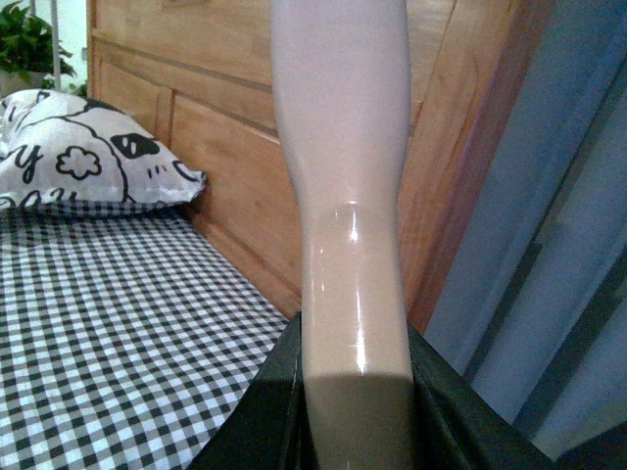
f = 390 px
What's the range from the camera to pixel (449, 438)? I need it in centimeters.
About 6.3 centimeters
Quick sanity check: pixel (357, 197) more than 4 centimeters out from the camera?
Yes
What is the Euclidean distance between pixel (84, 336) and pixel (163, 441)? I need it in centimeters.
About 18.0 centimeters
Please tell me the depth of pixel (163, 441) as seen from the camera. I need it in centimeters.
About 35.7 centimeters
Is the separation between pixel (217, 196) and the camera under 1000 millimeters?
Yes
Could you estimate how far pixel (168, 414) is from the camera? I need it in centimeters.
About 38.1 centimeters
